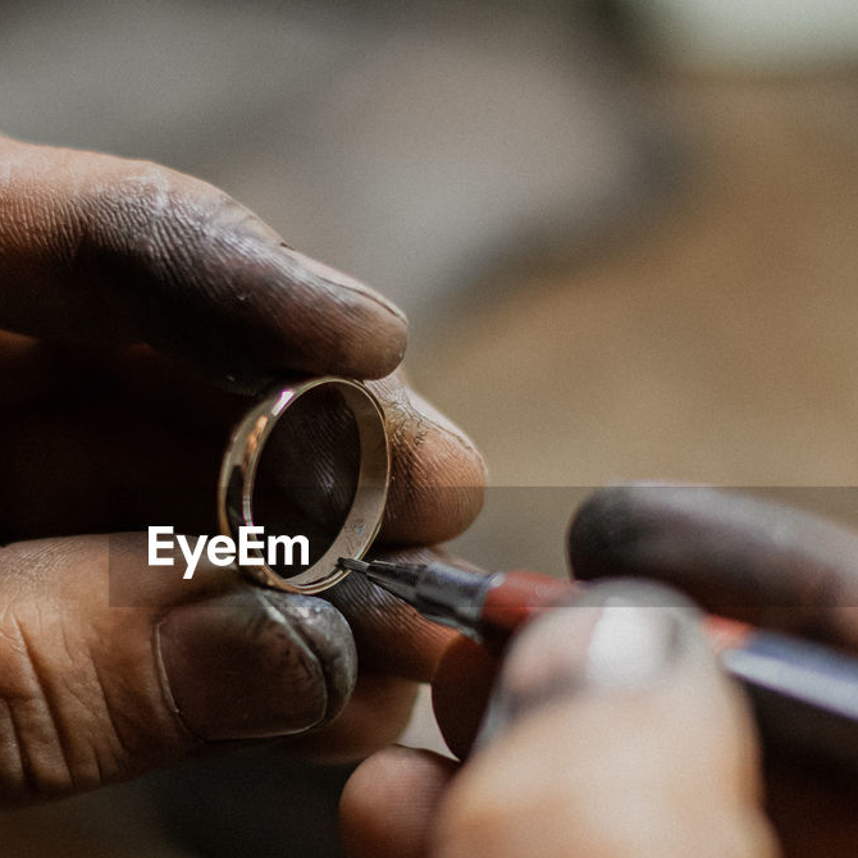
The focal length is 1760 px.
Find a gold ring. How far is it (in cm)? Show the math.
Position in the image: (309, 488)
Edges: (286, 590), (331, 375)
Apparent size = √((331 - 286)² + (590 - 375)²) = 220 px
True size ≈ 2.1 cm
Distance = focal length · true size / apparent size = 1760 · 2.1 / 220 = 16.8 cm
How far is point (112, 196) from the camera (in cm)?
16.4
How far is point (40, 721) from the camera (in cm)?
15.9
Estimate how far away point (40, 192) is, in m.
0.167
